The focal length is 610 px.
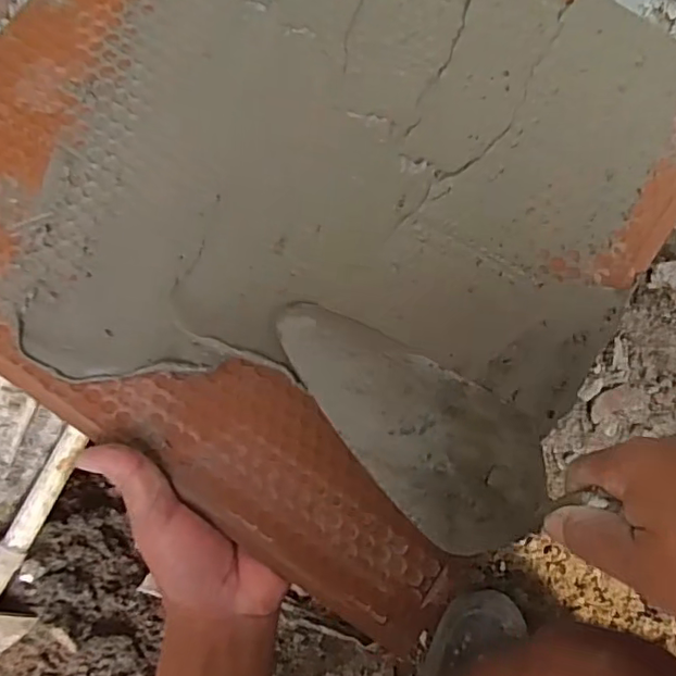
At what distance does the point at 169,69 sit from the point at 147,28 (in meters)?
0.030

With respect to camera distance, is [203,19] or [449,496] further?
[203,19]

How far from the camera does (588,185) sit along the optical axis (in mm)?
357

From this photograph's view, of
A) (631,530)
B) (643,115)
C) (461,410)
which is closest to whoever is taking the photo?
(631,530)

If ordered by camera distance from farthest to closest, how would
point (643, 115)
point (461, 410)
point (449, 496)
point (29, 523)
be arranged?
point (29, 523) > point (643, 115) > point (461, 410) > point (449, 496)

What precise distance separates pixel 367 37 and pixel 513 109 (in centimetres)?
10.0

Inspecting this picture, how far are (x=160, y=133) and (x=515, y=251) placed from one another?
22.1 cm

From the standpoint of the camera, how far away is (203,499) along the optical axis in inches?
13.35

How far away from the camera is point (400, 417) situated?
12.55 inches

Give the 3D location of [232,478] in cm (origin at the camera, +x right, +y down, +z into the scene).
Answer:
(-5.7, 7.7, 33.9)

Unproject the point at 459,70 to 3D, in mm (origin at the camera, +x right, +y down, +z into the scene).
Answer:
(76, -165, 365)

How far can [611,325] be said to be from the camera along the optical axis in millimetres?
340

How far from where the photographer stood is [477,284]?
348 mm

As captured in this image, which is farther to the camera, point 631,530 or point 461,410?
point 461,410

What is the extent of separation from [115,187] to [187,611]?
237 mm

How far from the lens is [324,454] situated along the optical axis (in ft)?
1.114

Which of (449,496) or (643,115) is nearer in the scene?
(449,496)

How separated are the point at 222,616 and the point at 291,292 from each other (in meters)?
0.177

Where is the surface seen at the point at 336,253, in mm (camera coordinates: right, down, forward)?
(0, -50, 353)

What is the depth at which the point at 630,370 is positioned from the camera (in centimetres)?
52.8

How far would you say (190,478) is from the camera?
34.1 centimetres

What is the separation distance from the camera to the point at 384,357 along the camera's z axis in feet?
1.112

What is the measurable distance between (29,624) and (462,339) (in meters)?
0.563
